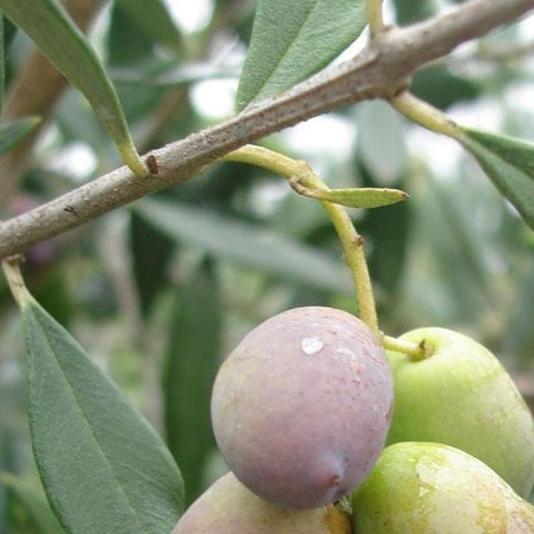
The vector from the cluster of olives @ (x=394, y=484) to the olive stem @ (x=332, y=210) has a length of 1.1 inches.
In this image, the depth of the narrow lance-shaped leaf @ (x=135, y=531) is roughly 5.7 inches.
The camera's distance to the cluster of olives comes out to 5.4 inches.
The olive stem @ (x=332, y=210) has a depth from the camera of 5.9 inches.
